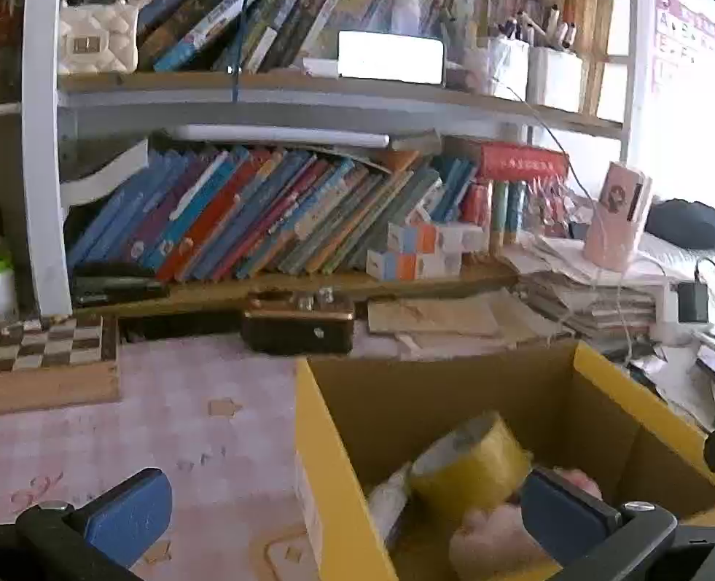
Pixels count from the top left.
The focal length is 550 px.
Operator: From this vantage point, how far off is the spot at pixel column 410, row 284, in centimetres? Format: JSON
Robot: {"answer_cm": 82.9}
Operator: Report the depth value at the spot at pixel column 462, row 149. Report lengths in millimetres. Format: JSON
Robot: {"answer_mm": 960}
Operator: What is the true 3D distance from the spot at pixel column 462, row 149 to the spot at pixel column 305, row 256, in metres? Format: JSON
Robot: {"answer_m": 0.366}
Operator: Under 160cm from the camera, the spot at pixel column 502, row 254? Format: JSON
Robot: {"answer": true}
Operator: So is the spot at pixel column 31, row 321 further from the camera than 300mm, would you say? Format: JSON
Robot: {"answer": true}
